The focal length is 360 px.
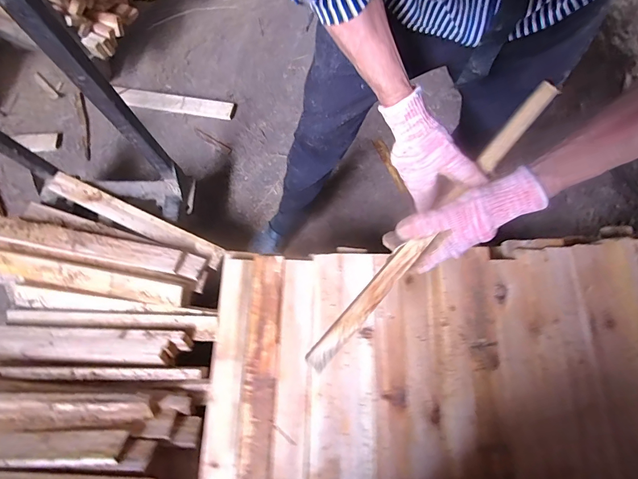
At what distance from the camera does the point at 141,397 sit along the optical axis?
69.4 cm

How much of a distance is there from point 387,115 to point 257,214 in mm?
733

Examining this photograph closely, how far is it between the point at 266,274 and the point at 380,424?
303mm

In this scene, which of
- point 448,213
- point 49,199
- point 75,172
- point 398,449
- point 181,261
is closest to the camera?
point 448,213

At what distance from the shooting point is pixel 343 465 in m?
0.554

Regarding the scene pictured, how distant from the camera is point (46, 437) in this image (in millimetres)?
670

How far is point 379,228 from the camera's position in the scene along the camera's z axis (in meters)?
1.111

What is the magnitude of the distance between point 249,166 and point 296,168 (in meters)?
0.407

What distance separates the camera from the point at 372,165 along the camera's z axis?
1170 mm

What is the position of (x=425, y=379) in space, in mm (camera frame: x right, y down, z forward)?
(171, 226, 588)

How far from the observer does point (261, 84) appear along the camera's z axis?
1.249 metres

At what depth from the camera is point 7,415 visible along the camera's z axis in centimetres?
68.9

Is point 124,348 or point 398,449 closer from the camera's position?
point 398,449

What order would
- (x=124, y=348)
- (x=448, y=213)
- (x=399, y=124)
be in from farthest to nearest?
(x=124, y=348) → (x=399, y=124) → (x=448, y=213)

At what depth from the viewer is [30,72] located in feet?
4.183

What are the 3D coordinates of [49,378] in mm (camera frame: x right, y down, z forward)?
(-548, 282, 743)

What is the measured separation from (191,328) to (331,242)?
0.478 meters

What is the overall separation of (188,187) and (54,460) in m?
0.634

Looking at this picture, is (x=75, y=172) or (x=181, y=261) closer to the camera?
(x=181, y=261)

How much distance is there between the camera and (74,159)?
1.178m

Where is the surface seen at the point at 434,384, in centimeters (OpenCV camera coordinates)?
(18.5, 23.3, 58.7)

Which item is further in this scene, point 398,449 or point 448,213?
point 398,449

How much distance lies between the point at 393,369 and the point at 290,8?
1300mm
